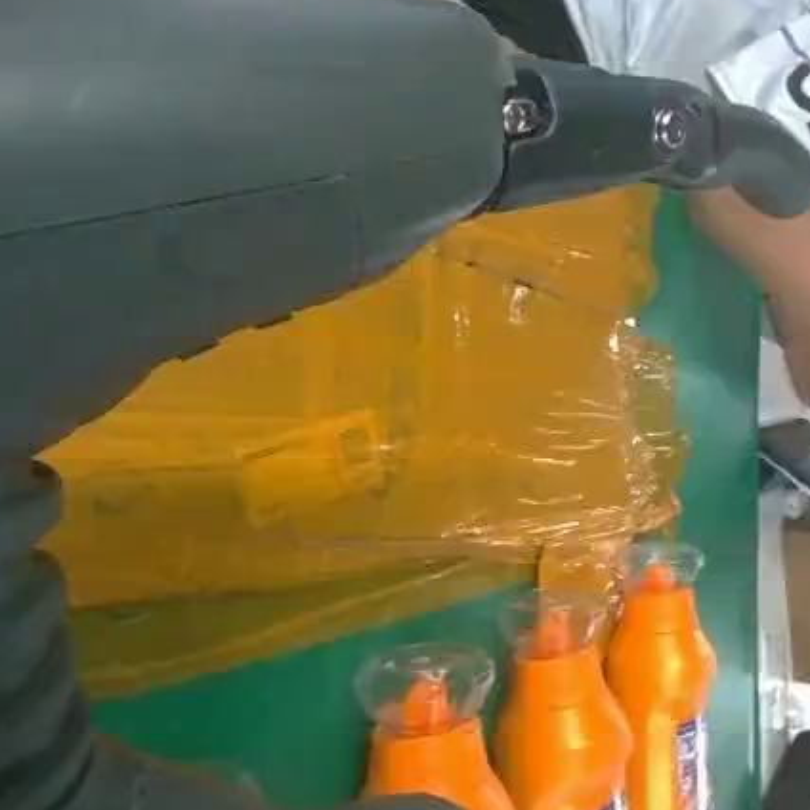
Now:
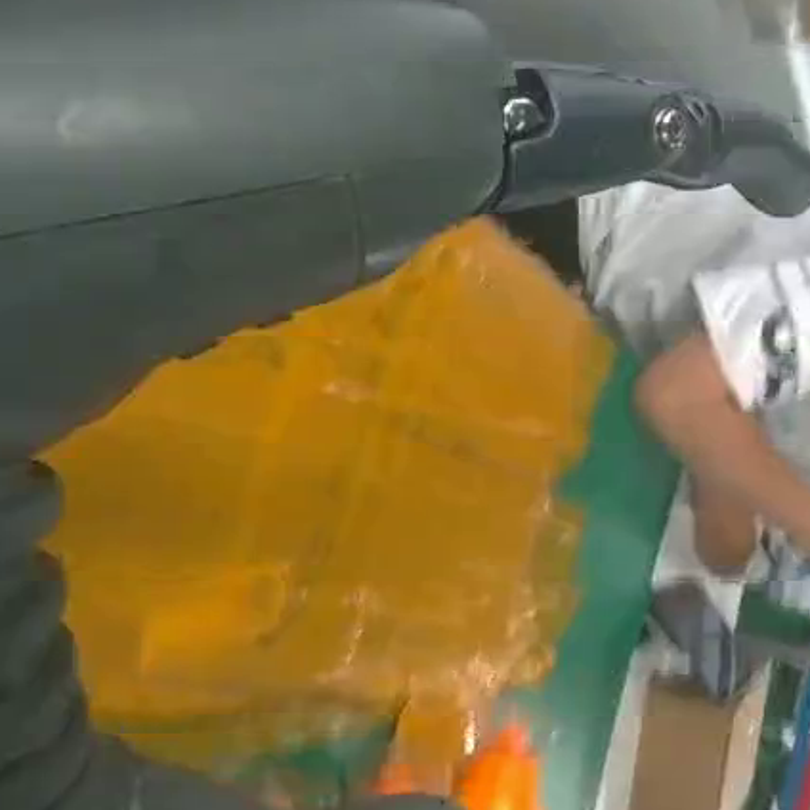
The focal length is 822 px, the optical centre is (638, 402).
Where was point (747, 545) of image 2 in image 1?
out of view
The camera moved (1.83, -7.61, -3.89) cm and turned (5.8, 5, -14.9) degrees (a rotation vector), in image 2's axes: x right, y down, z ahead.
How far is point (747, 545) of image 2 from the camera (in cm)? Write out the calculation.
Same point in image 1: out of view, so can't triangulate
Depth by eye ≈ 112.9 cm
